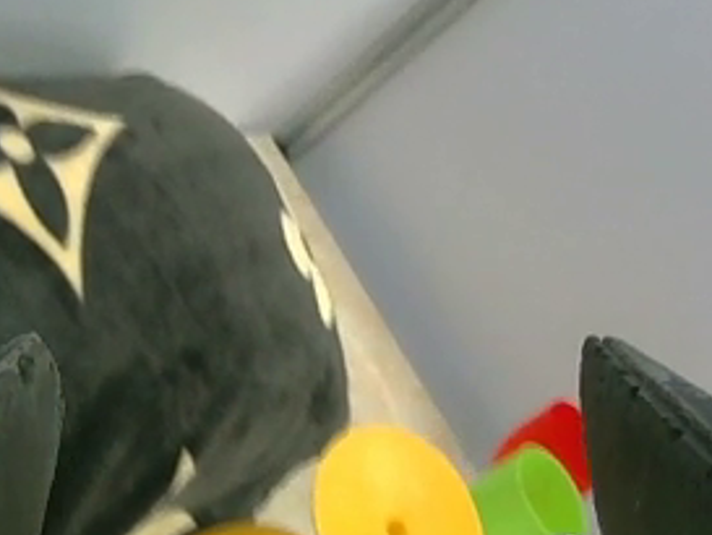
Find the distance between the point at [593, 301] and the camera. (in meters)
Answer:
Depth: 1.031 meters.
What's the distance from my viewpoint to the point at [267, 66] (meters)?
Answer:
About 1.008 meters from the camera.
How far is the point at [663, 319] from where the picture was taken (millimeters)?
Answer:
About 997 millimeters from the camera.
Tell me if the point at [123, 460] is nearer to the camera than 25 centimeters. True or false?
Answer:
False
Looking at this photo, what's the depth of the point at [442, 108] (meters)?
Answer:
Roughly 1.090 meters from the viewpoint.
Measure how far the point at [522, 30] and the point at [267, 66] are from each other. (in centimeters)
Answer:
About 26.2 centimeters.
